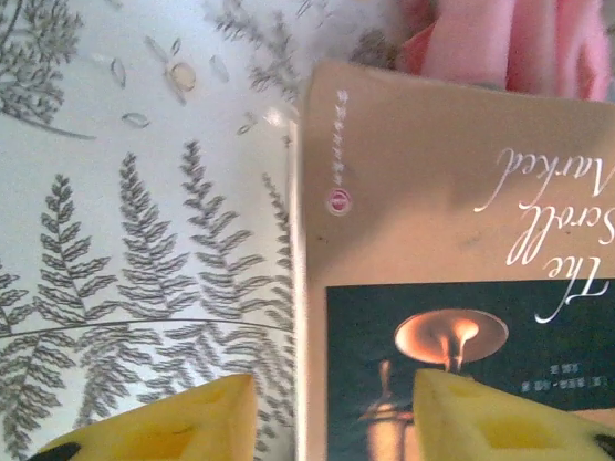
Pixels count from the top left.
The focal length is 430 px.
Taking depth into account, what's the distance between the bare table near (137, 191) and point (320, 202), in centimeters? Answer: 4.8 centimeters
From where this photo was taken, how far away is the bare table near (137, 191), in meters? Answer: 0.114 meters
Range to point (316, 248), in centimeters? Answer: 12.0 centimeters
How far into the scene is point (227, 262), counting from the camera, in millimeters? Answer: 134 millimeters
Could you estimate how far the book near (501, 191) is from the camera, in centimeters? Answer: 13.6 centimeters
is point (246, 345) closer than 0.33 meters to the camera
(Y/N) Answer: Y
